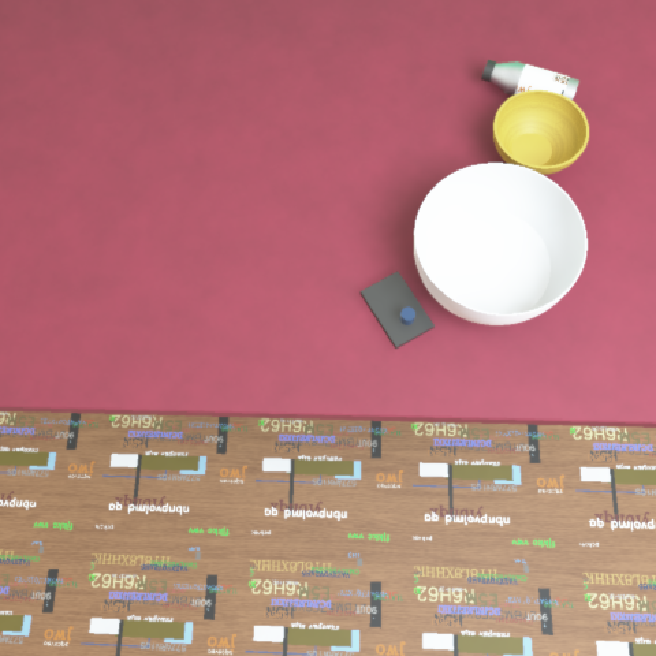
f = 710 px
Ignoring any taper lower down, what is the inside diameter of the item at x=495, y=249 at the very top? ~21.5 cm
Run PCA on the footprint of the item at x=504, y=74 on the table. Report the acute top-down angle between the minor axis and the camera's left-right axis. ~65 deg
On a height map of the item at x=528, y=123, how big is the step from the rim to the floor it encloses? ~5.3 cm
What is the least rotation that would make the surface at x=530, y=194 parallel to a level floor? ~77 deg
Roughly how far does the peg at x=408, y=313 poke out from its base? ~1.8 cm
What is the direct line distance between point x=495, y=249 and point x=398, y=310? ~16.8 cm
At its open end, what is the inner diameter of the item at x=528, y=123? ~12.4 cm
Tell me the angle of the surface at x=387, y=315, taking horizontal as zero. ~1 deg
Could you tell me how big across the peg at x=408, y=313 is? ~1.9 cm
